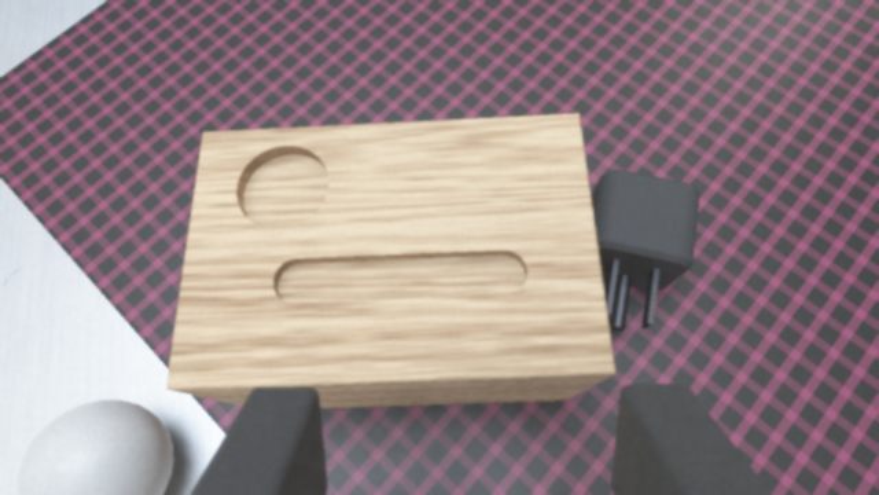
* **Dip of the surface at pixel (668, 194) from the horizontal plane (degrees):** 0
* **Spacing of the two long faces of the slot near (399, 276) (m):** 0.01
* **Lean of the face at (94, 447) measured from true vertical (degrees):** 60
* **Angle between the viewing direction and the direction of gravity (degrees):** 21
